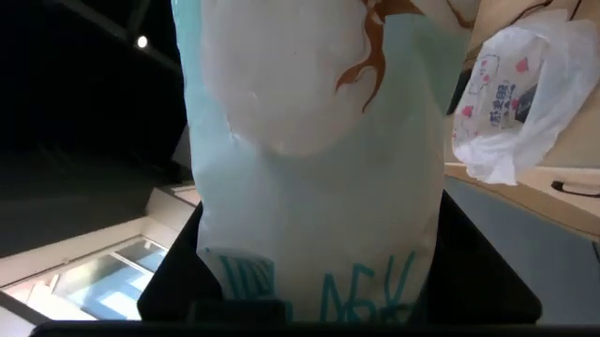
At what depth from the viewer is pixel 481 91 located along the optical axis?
0.698 metres

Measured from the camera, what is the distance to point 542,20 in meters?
0.509

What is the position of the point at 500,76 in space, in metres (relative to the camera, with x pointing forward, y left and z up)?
(0.683, -0.451, 0.209)

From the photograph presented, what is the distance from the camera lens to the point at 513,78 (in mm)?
681

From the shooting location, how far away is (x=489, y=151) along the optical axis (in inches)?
23.09

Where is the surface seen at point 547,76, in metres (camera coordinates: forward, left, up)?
(0.473, -0.387, 0.145)

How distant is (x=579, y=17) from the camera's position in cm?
48.8

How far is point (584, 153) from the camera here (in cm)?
44.0

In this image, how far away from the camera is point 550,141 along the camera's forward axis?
19.89 inches

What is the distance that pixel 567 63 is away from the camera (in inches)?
18.13

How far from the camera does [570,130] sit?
1.579 ft
